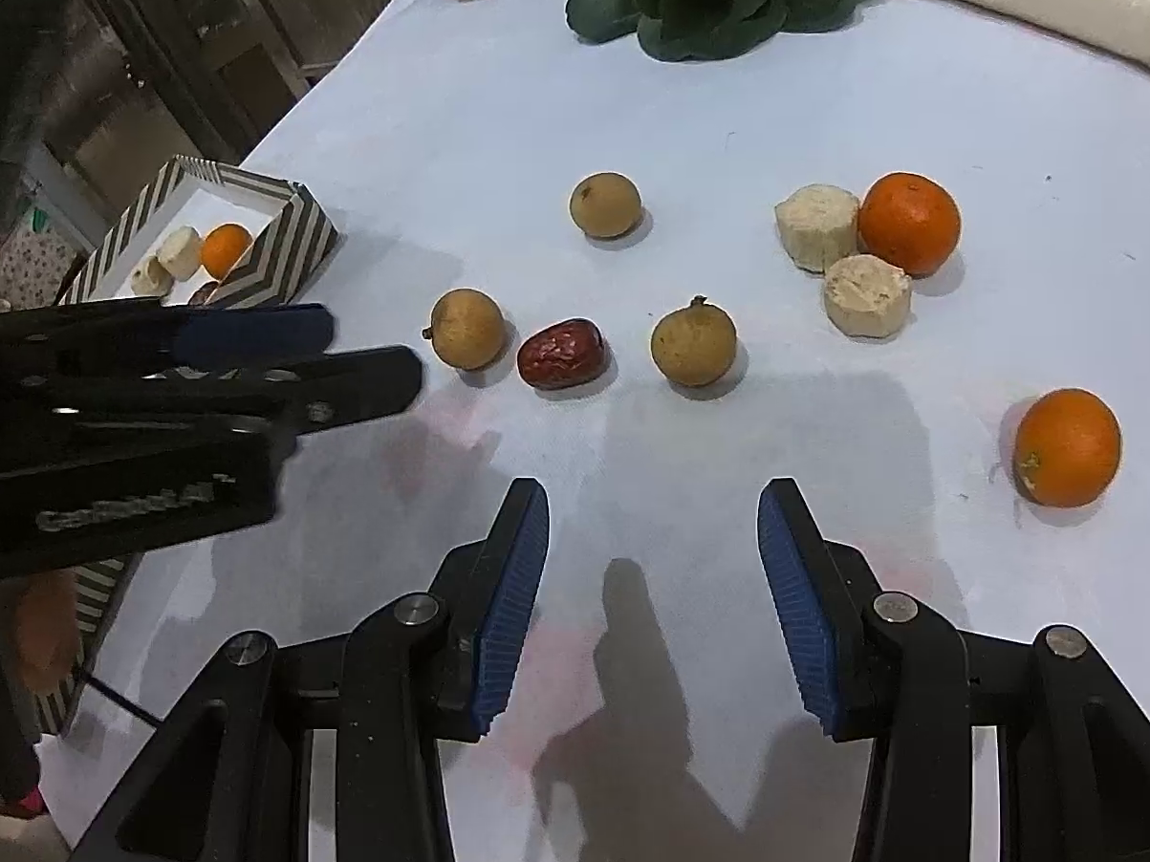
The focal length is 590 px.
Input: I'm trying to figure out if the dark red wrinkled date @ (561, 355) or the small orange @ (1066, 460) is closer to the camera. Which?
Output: the small orange
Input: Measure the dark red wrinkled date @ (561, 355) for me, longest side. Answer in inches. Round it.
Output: about 1 in
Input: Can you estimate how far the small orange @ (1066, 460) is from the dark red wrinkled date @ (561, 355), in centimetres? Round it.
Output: about 15 cm
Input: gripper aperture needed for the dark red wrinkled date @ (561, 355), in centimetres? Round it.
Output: about 2 cm
